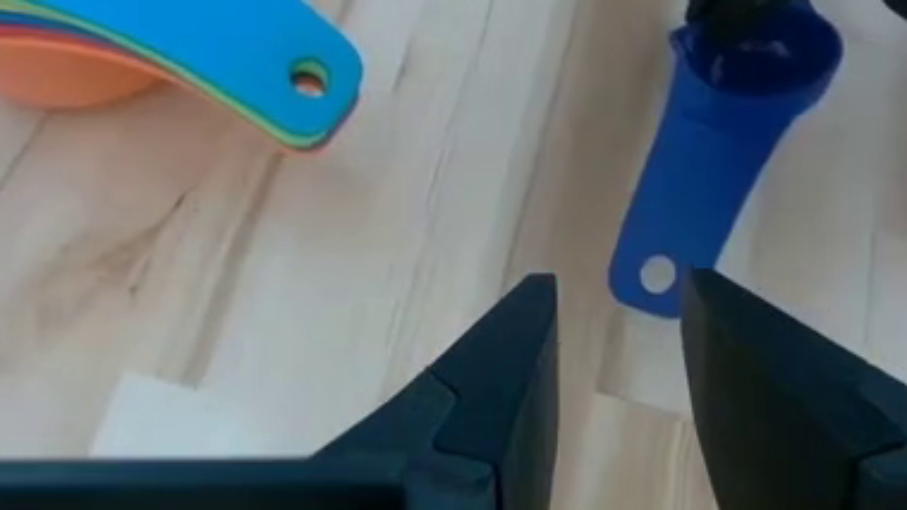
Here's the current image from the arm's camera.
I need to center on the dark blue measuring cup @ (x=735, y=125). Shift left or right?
right
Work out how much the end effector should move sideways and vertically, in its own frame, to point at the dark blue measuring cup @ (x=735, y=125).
Right by 2.1 in / down by 0.8 in.
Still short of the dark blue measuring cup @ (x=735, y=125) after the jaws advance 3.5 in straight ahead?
Yes.
